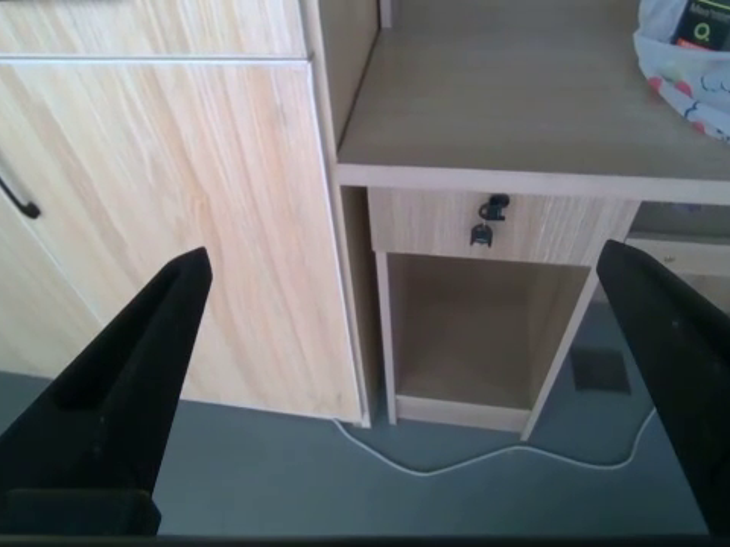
From where the camera sits, does the spot at <665, 461> lie nearer than the lock located at <493, 204>? Reply YES or NO.
Answer: NO
For this image, is the camera closer to the key located at <484, 233> or not, when compared with the spot at <513, 511>? Reply YES or NO.
Answer: YES
How far away does the floor located at <250, 486> sit from the point where this was shot, in inches?
Answer: 36.6
Tell me how far into the scene the spot at <350, 328> sits, measured from the camera. Measure in inches.
Answer: 27.9
